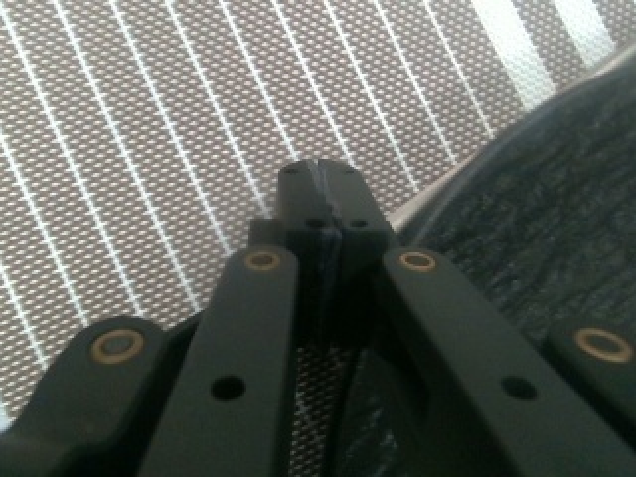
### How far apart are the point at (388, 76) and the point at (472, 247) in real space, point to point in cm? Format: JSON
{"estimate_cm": 4.9}

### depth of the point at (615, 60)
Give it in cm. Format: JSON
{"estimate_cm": 12.2}

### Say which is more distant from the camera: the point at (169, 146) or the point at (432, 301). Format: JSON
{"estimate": "point at (169, 146)"}

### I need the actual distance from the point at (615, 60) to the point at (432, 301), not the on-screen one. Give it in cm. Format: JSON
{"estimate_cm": 10.3}

